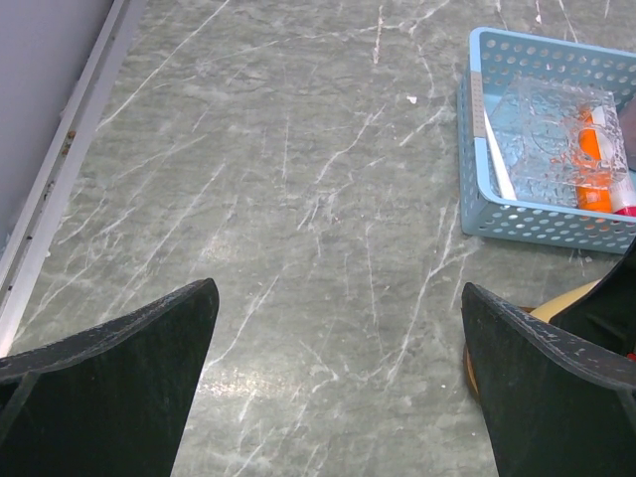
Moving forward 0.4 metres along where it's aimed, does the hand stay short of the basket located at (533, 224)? Nope
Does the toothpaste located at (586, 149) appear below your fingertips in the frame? Nope
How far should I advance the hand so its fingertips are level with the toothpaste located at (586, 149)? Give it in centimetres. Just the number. 25.8
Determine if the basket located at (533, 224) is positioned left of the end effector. Nope
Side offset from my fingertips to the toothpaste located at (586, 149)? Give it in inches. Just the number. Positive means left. -9.1
